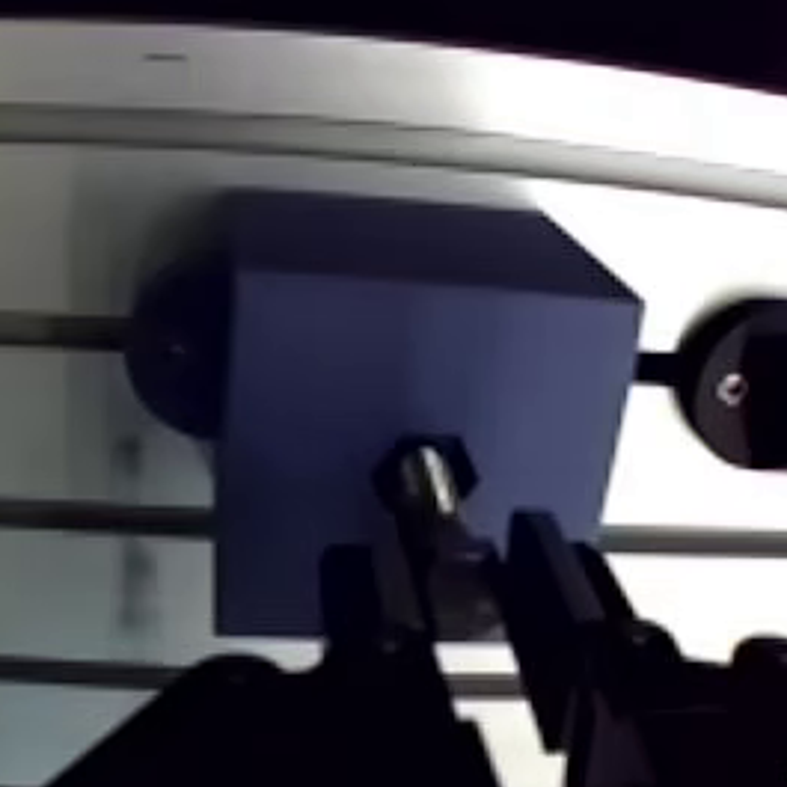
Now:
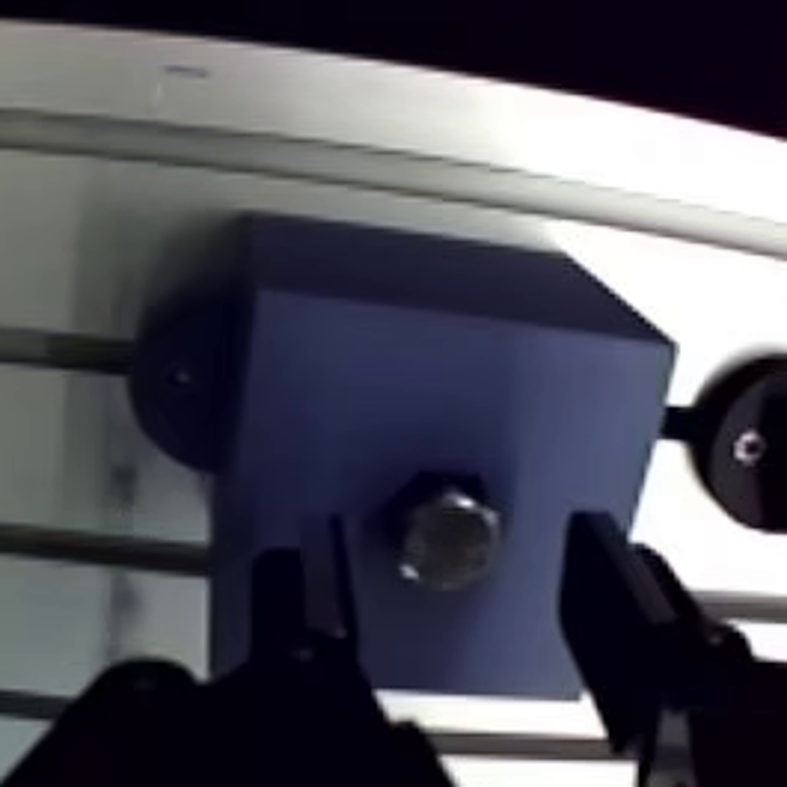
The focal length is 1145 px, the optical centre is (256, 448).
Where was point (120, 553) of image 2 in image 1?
[129, 521]
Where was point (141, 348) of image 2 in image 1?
[136, 325]
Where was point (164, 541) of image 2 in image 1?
[171, 507]
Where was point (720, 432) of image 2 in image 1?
[703, 374]
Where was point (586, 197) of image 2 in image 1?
[562, 155]
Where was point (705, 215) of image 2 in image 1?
[678, 165]
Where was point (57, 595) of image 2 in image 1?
[72, 564]
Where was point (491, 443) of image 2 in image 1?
[468, 405]
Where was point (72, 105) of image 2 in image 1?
[56, 96]
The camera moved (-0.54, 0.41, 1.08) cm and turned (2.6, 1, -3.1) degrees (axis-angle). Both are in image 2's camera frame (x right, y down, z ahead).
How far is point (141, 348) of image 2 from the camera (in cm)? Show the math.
Match in image 1: (136, 325)
Lens distortion: small
With the camera's turn undone = (136, 325) rotated by (-2.6, -1, 3.1) degrees = (122, 370)
Disparity in y = 370 - 348 = 22 px
Pixels from centre = 370 - 448 = -78 px
Depth = (focal length × move down - pixels from centre × move ahead) / disparity = (1145 × 0.41 - (-78) × 1.08) / 22 = (469.45 - (-84.24)) / 22 = 553.69 / 22 = 25.2 cm
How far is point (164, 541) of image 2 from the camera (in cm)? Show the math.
Match in image 1: (171, 507)
Lens distortion: small
With the camera's turn undone = (171, 507) rotated by (-2.6, -1, 3.1) degrees = (146, 554)
Disparity in x = 146 - 164 = -18 px
Pixels from centre = 146 - 256 = -110 px
Depth = (focal length × move right - pixels from centre × move ahead) / disparity = (1145 × (-0.54) - (-110) × 1.08) / (-18) = (-618.3 - (-118.8)) / (-18) = -499.5 / (-18) = 27.8 cm
